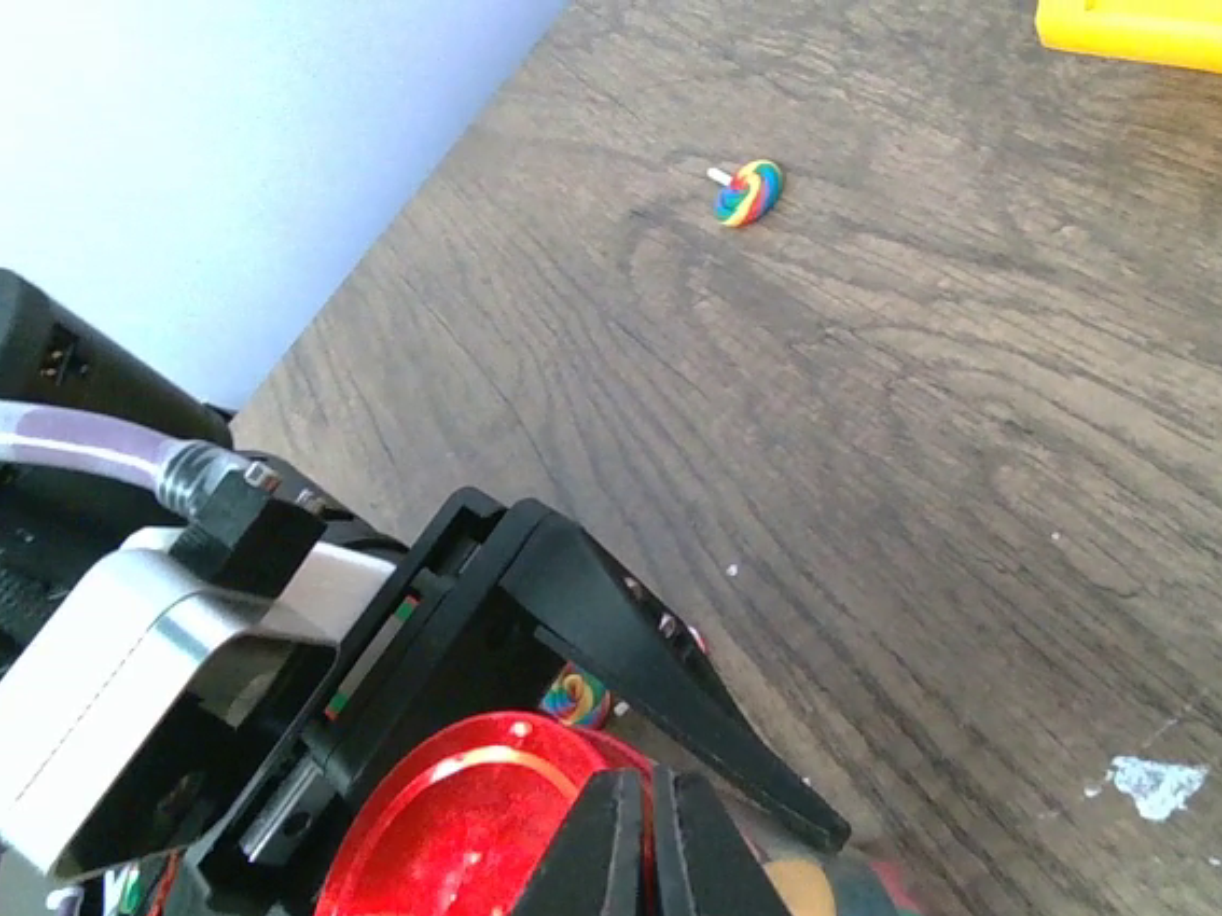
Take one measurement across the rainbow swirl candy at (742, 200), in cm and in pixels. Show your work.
True size ≈ 2.8 cm
Edge pixels: (721, 221), (776, 167)
Size in pixels = √((776 - 721)² + (221 - 167)²) = 77 px
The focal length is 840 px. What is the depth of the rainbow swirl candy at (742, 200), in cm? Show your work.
Distance = focal length · true size / size in pixels = 840 · 2.8 / 77 = 30.5 cm
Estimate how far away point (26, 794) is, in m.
0.11
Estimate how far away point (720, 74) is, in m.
0.37
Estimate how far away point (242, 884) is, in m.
0.17
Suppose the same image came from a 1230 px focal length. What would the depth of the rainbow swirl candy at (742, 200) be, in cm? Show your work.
Distance = focal length · true size / size in pixels = 1230 · 2.8 / 77 = 44.7 cm
